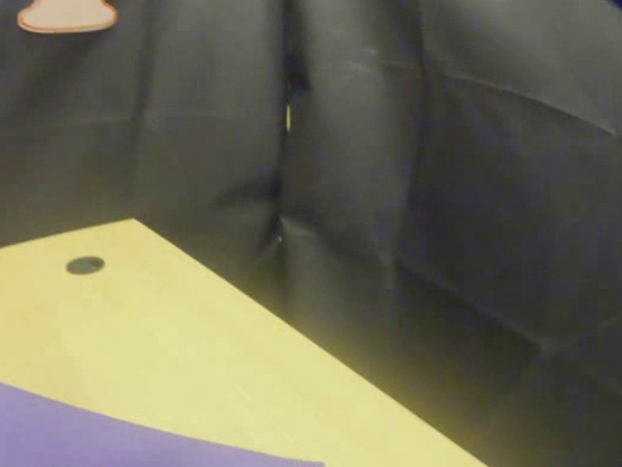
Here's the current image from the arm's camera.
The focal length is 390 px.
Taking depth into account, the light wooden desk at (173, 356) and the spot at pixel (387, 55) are 57.2 centimetres apart.
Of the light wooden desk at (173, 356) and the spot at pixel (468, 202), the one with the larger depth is the spot at pixel (468, 202).
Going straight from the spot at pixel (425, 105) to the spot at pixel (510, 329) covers 39.2 centimetres.
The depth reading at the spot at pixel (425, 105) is 54.7 centimetres.
